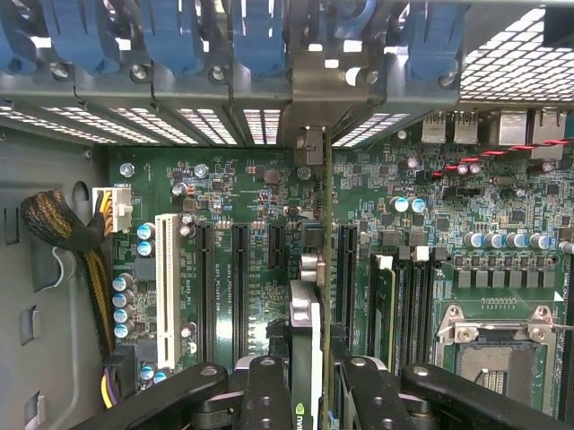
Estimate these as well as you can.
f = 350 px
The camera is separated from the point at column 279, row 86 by 9.4 cm.
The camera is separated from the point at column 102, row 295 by 19.4 cm.
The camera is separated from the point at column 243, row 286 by 20.7 cm.
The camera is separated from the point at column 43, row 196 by 13.7 cm.
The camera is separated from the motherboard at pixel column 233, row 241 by 20.3 cm.
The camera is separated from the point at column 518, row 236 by 20.4 cm.
